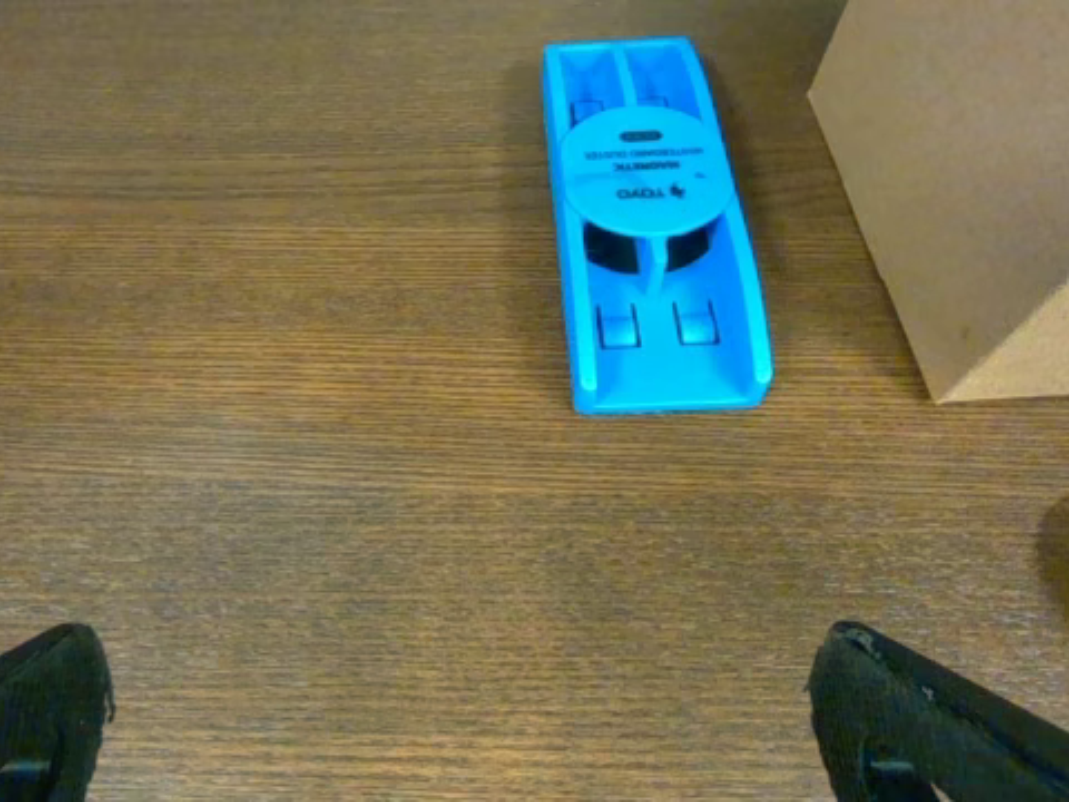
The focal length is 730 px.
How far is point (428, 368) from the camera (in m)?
0.22
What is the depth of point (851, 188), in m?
0.24
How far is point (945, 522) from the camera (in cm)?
18.7
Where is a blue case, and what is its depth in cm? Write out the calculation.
Pixel: (669, 335)
Endpoints: (559, 235), (743, 217)
Span in pixels = √((743 - 559)² + (235 - 217)²) = 185 px
True span ≈ 5.4 cm
Distance from the camera = focal length · true span / span in pixels = 730 · 5.4 / 185 = 21.3 cm
